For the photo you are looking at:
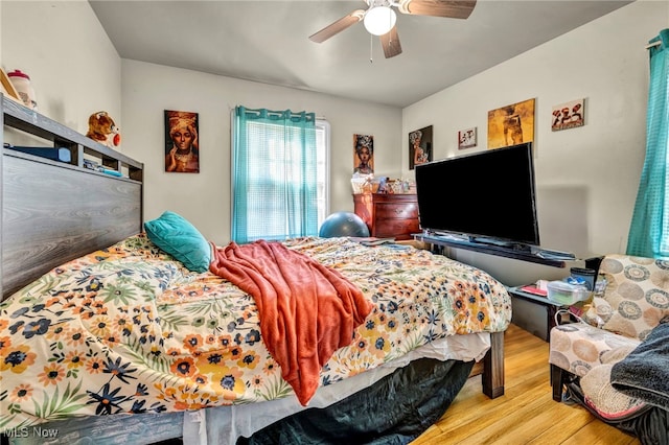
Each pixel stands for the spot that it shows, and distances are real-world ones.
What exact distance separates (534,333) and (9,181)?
3397 millimetres

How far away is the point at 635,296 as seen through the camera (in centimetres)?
156

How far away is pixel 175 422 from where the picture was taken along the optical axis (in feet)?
3.16

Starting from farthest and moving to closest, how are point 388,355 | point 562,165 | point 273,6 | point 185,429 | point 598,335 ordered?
point 562,165, point 273,6, point 598,335, point 388,355, point 185,429

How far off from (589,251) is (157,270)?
10.0ft

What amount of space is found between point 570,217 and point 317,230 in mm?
2579

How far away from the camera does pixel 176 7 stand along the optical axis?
207 centimetres

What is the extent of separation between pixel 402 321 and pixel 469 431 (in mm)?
699

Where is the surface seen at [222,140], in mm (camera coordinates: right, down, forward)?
(-1295, -946, 3232)

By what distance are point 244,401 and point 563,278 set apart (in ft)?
8.82

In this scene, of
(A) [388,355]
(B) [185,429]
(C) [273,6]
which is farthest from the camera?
(C) [273,6]

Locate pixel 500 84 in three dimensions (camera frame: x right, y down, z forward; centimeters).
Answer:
(171, -143, 290)

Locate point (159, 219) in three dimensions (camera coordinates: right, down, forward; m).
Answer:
(-1.06, -0.02, 1.70)

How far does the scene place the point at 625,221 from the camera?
2076 mm

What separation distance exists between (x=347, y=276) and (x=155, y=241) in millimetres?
1098

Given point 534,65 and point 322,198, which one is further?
point 322,198

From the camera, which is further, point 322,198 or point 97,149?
point 322,198

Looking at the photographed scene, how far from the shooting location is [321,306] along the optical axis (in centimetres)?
110

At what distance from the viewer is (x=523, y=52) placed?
2.68 m

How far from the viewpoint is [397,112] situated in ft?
13.9

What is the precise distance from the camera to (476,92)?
3.15 meters

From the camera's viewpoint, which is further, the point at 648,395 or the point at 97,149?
the point at 97,149

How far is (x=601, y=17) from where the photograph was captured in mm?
2156
